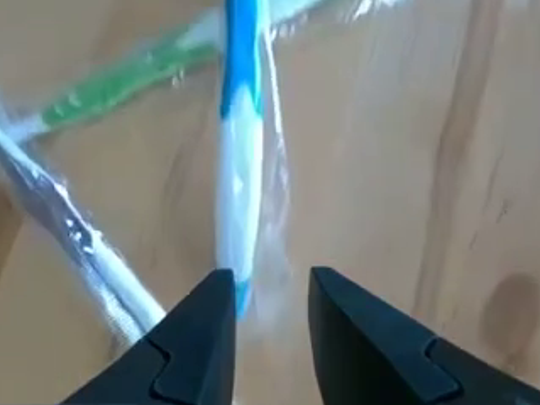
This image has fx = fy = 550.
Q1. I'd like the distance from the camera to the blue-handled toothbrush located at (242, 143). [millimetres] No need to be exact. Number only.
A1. 165

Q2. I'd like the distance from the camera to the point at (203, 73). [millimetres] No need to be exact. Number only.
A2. 180

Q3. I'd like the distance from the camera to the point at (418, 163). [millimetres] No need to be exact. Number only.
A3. 180

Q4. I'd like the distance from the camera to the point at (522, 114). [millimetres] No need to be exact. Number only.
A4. 188

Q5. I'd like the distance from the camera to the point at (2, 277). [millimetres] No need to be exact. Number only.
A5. 160

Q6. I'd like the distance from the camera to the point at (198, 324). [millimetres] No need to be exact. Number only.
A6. 78

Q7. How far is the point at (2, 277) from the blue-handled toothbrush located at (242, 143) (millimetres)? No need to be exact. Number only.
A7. 83

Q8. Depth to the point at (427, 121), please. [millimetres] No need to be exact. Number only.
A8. 184

